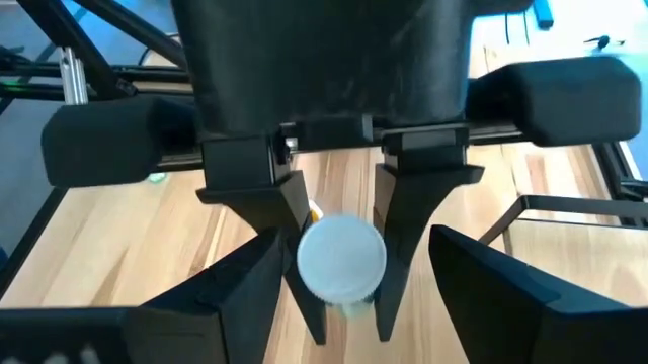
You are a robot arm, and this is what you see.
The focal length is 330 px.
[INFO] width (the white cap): 1.0 inches
